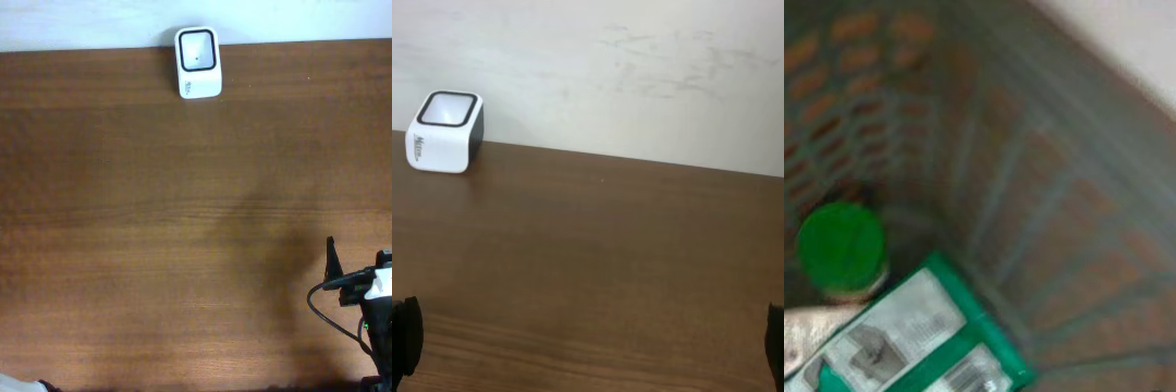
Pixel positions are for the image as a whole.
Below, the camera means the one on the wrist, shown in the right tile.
The estimated width of the bottle at (x=844, y=248) is 6.9 cm.
The Euclidean distance from the bottle at (x=844, y=248) to the grey basket at (x=1123, y=284) measures 20.6 cm.
Of the bottle at (x=844, y=248) and the grey basket at (x=1123, y=284), the more distant from the viewpoint is the bottle.
